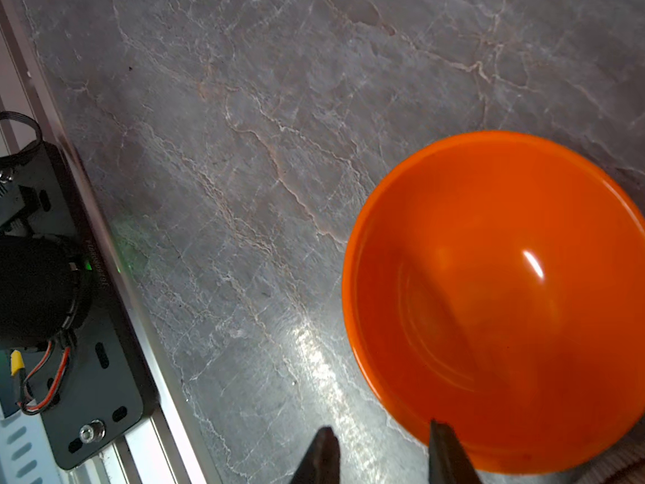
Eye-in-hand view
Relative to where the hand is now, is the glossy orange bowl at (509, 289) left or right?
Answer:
Right
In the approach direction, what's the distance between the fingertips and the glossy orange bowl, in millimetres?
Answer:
77 millimeters
